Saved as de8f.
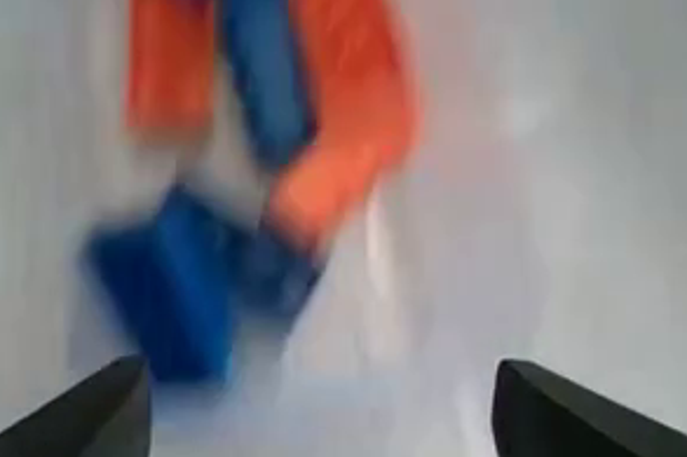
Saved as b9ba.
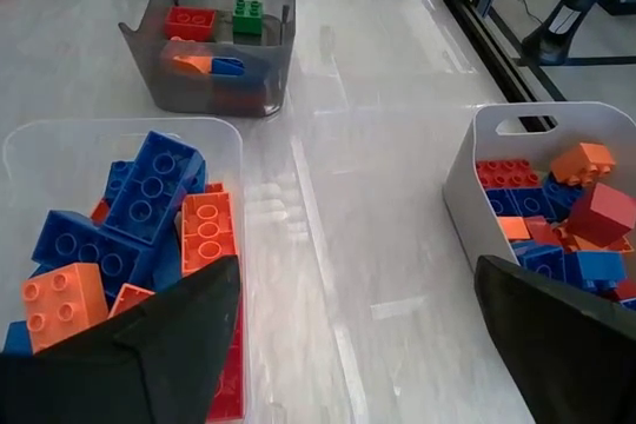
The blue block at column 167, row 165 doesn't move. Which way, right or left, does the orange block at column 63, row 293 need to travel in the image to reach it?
right
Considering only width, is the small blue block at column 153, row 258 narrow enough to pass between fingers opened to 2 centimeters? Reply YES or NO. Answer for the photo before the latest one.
NO
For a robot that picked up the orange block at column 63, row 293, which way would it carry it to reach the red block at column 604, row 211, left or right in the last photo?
right
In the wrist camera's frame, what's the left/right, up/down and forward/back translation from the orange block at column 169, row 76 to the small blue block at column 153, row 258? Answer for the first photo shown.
0.1 centimeters left / 6.8 centimeters down / 3.7 centimeters back
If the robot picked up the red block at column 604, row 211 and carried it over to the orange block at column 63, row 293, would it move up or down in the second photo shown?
down
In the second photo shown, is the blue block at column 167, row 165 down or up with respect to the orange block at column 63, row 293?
up
